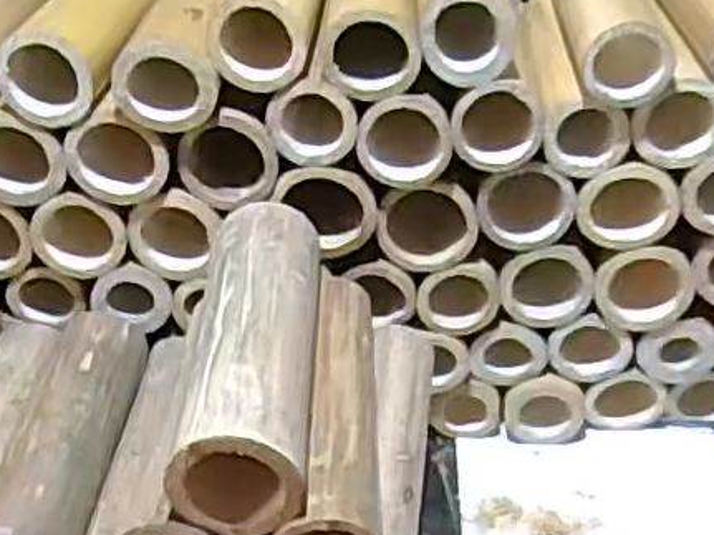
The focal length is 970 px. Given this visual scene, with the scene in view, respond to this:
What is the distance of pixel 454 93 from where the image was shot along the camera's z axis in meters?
0.516

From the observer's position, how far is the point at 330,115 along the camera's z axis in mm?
523

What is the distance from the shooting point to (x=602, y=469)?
618mm

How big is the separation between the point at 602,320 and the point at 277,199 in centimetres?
21.5

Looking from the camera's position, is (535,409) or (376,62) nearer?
(376,62)

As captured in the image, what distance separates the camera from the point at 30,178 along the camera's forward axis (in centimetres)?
53.6

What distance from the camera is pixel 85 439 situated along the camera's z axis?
0.490 metres

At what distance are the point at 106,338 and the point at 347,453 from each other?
6.90 inches

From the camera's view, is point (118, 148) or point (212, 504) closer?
point (212, 504)

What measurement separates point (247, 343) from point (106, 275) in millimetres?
166

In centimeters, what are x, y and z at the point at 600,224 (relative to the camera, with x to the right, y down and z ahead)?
(14.0, -2.5, 55.7)

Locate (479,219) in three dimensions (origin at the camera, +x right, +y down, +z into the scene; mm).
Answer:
(70, -28, 557)

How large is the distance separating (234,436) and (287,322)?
0.086 meters

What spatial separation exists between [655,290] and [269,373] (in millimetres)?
268

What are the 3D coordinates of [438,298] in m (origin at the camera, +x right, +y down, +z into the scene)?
(0.049, 0.019, 0.589)

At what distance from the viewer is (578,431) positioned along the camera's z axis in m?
0.632

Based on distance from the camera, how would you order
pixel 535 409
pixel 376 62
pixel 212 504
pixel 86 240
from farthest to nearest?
pixel 535 409
pixel 86 240
pixel 376 62
pixel 212 504

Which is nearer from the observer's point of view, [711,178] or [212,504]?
[212,504]

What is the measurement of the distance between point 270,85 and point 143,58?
0.215ft

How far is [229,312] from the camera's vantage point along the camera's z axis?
1.513ft

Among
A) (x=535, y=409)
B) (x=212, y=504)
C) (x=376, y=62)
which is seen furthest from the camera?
(x=535, y=409)

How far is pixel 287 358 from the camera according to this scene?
0.448 meters

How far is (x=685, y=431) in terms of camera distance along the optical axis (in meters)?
0.639
